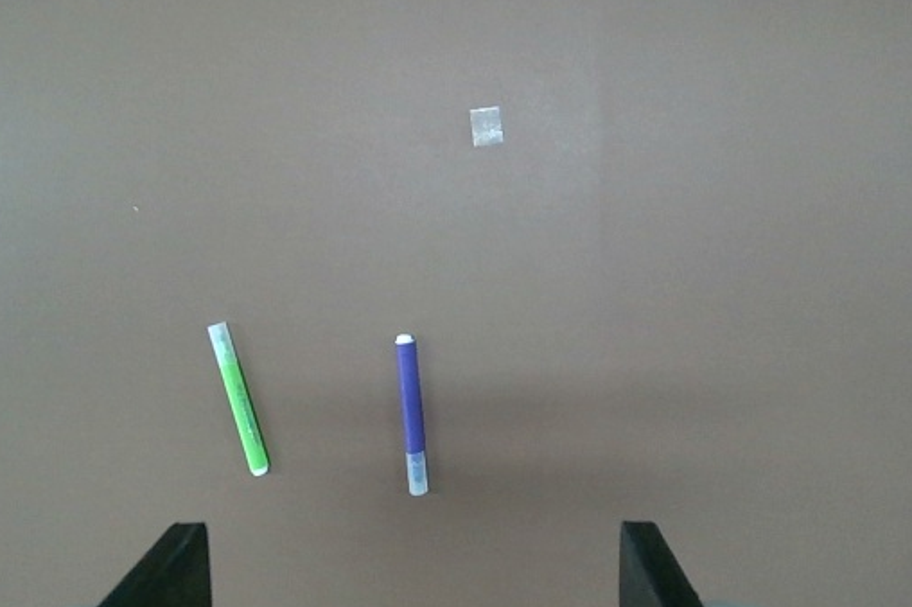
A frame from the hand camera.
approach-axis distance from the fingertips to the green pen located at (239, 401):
40 cm
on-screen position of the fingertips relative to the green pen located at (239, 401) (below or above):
below
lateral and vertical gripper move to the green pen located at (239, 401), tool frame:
left: 17 cm, then down: 8 cm
